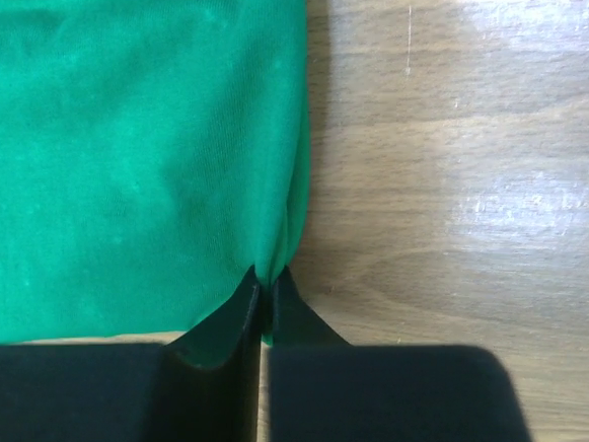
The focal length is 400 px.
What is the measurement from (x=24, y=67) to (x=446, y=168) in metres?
0.145

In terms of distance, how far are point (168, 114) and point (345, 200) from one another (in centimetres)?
6.6

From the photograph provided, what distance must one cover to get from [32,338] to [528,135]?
223 millimetres

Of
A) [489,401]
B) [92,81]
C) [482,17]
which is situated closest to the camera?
[489,401]

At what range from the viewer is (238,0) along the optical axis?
0.114 m

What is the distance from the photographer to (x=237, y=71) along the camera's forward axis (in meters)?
0.121

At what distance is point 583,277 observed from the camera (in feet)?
0.417

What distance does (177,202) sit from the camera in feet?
0.471

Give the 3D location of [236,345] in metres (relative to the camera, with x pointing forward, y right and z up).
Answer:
(0.077, -0.011, -0.024)

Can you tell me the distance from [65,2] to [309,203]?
10.2cm

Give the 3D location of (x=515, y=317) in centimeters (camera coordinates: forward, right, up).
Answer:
(13.8, 7.6, -3.3)

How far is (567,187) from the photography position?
0.118m

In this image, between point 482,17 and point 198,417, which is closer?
point 198,417

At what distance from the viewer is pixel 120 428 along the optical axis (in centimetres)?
3.0

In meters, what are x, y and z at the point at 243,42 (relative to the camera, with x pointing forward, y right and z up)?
(0.117, -0.015, 0.053)

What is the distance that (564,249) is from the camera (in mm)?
125

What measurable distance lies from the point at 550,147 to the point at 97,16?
143 millimetres

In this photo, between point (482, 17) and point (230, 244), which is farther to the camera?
point (230, 244)

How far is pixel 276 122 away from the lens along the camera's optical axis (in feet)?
0.408

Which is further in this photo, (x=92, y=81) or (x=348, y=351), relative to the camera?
(x=92, y=81)

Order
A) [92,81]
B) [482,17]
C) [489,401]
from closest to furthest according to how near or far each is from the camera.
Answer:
[489,401], [482,17], [92,81]

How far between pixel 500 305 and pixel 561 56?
0.261 ft

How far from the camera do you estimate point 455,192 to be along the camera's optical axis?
12.7cm
